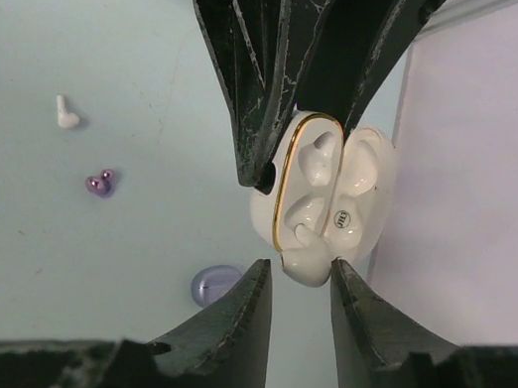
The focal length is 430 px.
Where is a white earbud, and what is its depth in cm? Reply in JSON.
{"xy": [65, 118], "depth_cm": 39.7}
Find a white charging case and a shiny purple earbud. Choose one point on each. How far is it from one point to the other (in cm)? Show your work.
White charging case: at (321, 214), depth ≈ 15.7 cm
Shiny purple earbud: at (98, 183), depth ≈ 41.0 cm
Difference across the image ≈ 20.6 cm
Depth difference = 41.0 - 15.7 = 25.3 cm
Total distance = √(difference across the image² + depth difference²) = √(20.6² + 25.3²) = 32.6 cm
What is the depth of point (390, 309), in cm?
9.9
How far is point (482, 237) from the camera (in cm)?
61.4
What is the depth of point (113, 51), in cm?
43.3
